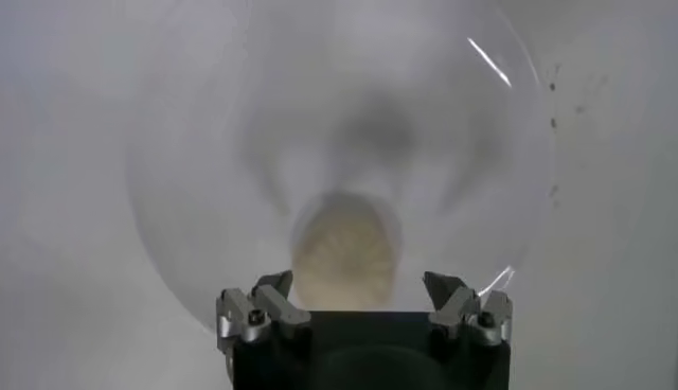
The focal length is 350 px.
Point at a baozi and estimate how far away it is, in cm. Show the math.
Pixel: (344, 254)
Endpoints: (292, 253), (394, 253)
Apparent size = 394 - 292 = 102 px
Actual size ≈ 8.0 cm
Distance from the camera = focal length · actual size / apparent size = 350 · 8.0 / 102 = 27.5 cm
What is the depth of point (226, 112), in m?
0.26
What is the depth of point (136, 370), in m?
0.28
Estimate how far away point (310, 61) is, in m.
0.27
